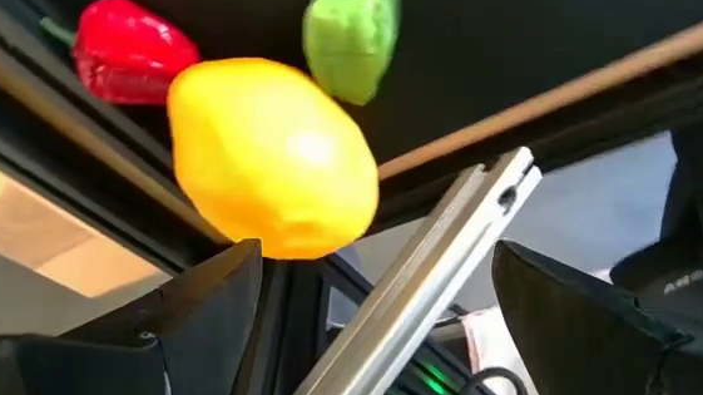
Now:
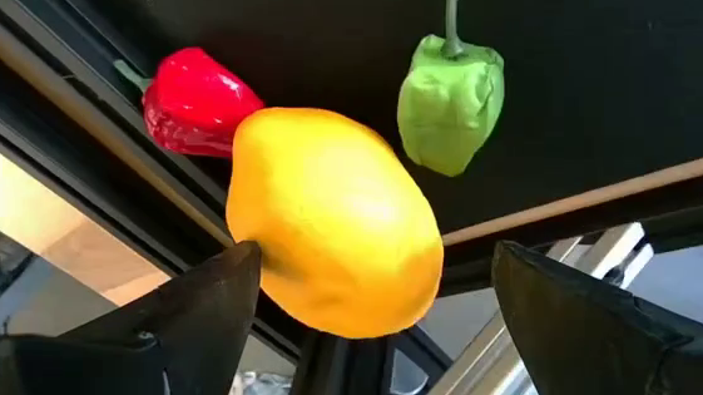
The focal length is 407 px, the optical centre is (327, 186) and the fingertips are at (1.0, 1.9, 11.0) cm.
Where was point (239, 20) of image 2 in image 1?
out of view
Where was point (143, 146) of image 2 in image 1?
[74, 102]
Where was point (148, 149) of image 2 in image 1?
[80, 106]
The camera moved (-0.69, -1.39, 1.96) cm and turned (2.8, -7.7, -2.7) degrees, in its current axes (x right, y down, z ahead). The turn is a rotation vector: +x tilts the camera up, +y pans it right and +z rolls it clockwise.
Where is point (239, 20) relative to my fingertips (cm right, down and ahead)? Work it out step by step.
Match in image 1: out of view, so can't triangulate
Depth by eye ≈ 12.4 cm
Right of the camera = (x - centre x) · depth / focal length = (239 - 327) · 12.4 / 407 = -2.7 cm
Down from the camera = (y - centre y) · depth / focal length = (20 - 186) · 12.4 / 407 = -5.1 cm
Offset = (right, down, depth) - fingertips = (-2.7, -5.1, 12.4) - (1.0, 1.9, 11.0) = (-3.7, -7.0, 1.4) cm
Would closing now pinch that exact spot? no
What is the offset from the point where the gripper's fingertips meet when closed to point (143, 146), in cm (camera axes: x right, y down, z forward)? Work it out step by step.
Match in image 1: (74, 102)
Lens distortion: small
Corrected for the turn = (74, 102) rotated by (-2.8, 7.7, 2.7) degrees = (150, 118)
Parallax in y = 118 - 146 = -28 px
Pixels from centre = 118 - 186 = -68 px
Depth = (focal length · move down - pixels from centre · move ahead) / parallax = (407 · (-1.39) - (-68) · 1.96) / (-28) = (-565.73 - (-133.28)) / (-28) = -432.45 / (-28) = 15.4 cm
Right of the camera = (x - centre x) · depth / focal length = (143 - 327) · 15.4 / 407 = -7.0 cm
Down from the camera = (y - centre y) · depth / focal length = (146 - 186) · 15.4 / 407 = -1.5 cm
Offset = (right, down, depth) - fingertips = (-7.0, -1.5, 15.4) - (1.0, 1.9, 11.0) = (-8.0, -3.4, 4.4) cm
Would closing now pinch that exact spot? no
